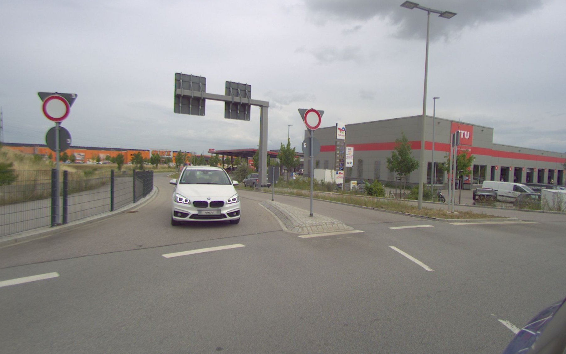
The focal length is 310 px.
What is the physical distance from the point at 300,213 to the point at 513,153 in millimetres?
57821

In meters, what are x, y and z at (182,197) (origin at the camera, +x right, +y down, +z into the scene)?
(-2.54, 0.51, 7.86)

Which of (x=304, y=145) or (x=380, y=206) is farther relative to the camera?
(x=304, y=145)

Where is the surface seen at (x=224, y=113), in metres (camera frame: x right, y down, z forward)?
(-4.82, -5.05, 25.60)

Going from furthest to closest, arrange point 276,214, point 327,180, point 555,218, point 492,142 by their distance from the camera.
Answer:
point 492,142
point 327,180
point 555,218
point 276,214

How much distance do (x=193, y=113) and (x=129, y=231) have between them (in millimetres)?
18882

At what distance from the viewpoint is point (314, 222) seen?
790 centimetres

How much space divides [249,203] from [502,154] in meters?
52.2

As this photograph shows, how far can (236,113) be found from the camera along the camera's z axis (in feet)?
85.6

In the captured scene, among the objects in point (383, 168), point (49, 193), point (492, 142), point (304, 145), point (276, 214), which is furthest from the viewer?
point (304, 145)

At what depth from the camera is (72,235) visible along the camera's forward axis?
255 inches

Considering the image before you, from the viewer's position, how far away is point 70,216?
8.77 meters

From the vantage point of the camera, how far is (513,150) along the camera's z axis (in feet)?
171

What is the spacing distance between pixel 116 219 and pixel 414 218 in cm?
913

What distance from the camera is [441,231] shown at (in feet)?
25.8

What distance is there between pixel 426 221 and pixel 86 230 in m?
9.18

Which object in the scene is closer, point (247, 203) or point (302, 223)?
point (302, 223)

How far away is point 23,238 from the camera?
20.0 feet

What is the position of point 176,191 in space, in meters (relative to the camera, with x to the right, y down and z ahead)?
(-2.68, 0.34, 7.82)

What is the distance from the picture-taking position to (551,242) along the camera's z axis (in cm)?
689

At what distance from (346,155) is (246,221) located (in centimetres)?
2204

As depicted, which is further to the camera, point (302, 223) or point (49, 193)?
point (49, 193)

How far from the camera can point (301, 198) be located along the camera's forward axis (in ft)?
59.5
